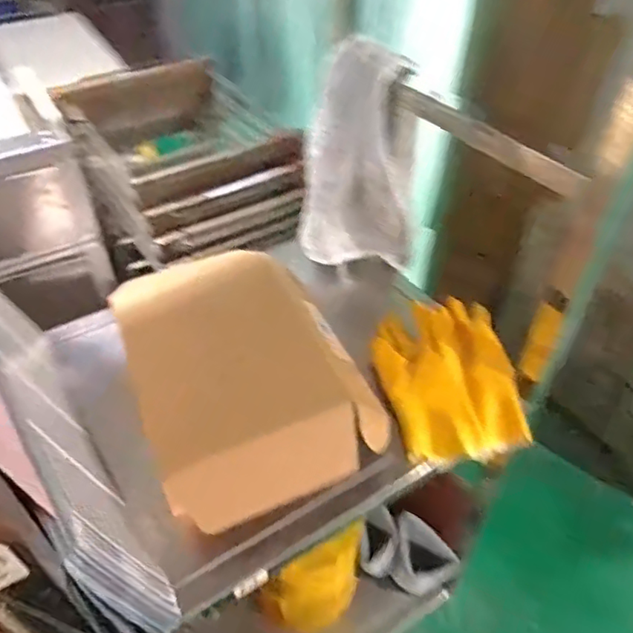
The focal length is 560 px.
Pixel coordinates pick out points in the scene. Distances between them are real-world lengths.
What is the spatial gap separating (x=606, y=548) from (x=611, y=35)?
135.7 centimetres

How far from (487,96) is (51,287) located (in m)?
1.206

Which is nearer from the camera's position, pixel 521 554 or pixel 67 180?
pixel 67 180

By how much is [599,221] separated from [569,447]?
0.681 m

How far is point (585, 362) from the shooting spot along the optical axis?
1.523 metres

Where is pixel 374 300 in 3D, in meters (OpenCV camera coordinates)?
(0.120, -0.033, 1.164)

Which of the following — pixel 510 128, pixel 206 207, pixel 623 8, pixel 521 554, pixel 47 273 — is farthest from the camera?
pixel 521 554

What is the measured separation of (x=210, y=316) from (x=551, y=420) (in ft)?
3.907

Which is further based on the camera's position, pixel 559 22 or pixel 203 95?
pixel 203 95

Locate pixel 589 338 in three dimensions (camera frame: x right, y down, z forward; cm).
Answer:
(73.8, 5.9, 150.7)

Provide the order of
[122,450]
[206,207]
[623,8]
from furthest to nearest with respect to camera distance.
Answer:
[623,8] → [206,207] → [122,450]

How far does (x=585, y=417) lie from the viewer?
1568 mm

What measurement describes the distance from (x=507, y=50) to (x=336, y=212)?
0.838 m

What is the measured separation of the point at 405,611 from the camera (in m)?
1.284

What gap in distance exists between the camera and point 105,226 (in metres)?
1.393

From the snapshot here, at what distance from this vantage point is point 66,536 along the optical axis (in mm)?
448

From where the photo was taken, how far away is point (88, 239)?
97.8 cm

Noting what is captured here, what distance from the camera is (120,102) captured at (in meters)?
1.524

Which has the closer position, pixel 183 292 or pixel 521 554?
pixel 183 292

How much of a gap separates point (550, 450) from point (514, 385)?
1.007 metres

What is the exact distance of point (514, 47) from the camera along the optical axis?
4.711 feet

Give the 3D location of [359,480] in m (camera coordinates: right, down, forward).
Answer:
(0.059, 0.222, 0.756)

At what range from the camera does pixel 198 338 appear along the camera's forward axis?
865 mm
